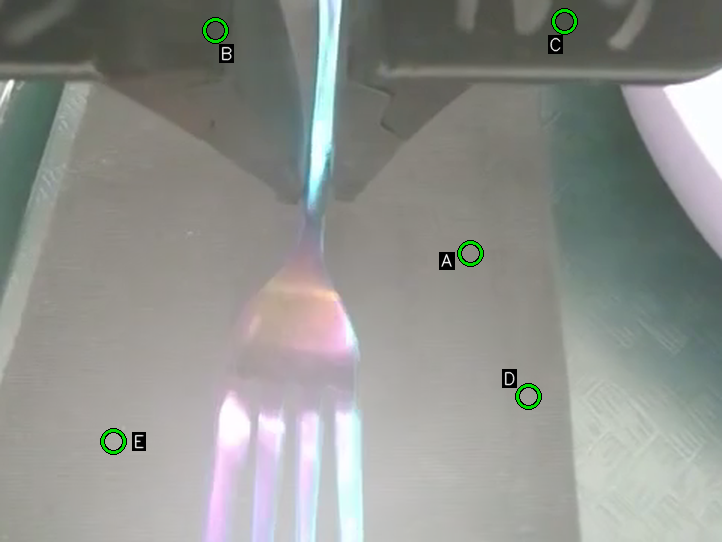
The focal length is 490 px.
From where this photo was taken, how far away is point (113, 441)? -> 0.107 metres
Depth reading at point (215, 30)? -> 0.057 metres
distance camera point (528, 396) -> 0.114 metres
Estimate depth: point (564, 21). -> 0.036 metres
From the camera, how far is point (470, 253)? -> 0.124 metres
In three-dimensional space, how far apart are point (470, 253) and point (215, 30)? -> 0.084 metres
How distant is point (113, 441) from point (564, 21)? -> 0.114 metres
